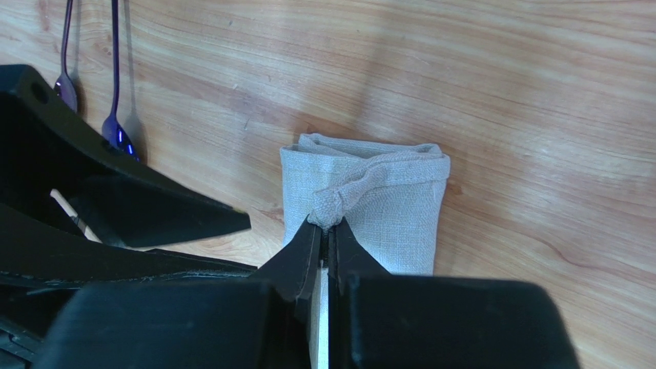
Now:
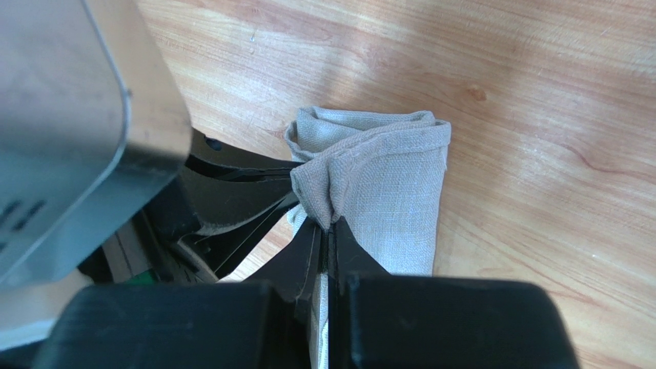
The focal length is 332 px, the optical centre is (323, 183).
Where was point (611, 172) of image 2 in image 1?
[587, 268]
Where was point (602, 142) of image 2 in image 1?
[575, 238]
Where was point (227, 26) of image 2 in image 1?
[222, 116]
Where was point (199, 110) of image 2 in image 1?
[198, 188]
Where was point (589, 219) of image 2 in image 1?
[571, 310]
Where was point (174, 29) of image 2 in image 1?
[175, 116]
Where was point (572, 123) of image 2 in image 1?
[545, 219]
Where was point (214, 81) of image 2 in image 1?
[211, 163]
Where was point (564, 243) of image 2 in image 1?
hidden
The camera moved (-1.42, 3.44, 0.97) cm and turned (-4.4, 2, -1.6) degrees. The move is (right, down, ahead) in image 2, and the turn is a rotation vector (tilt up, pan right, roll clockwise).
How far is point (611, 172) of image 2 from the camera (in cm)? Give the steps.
In image 1: (587, 268)
Lens distortion: small
With the camera's turn undone = (587, 268) rotated by (4.4, -2, 1.6) degrees = (562, 246)
Parallax in y = 246 - 172 = 74 px
Pixels from centre = 246 - 183 = 63 px
Depth = (focal length · move down - pixels from centre · move ahead) / parallax = (332 · 3.44 - 63 · 0.97) / 74 = (1142.08 - 61.11) / 74 = 1080.97 / 74 = 14.6 cm
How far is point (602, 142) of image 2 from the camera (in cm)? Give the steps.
In image 1: (575, 238)
Lens distortion: small
With the camera's turn undone = (575, 238) rotated by (4.4, -2, 1.6) degrees = (554, 218)
Parallax in y = 218 - 142 = 76 px
Pixels from centre = 218 - 183 = 35 px
Depth = (focal length · move down - pixels from centre · move ahead) / parallax = (332 · 3.44 - 35 · 0.97) / 76 = (1142.08 - 33.95) / 76 = 1108.13 / 76 = 14.6 cm
